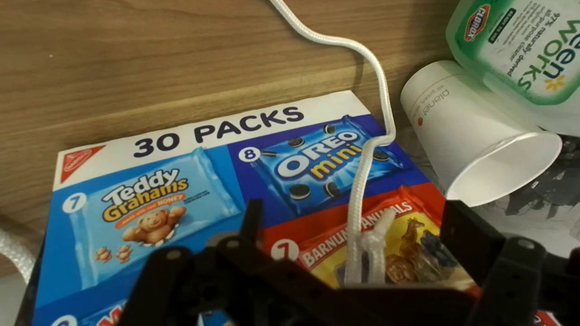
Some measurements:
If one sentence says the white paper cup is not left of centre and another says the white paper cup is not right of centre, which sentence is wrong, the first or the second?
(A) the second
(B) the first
A
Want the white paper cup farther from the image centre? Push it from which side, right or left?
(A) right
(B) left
B
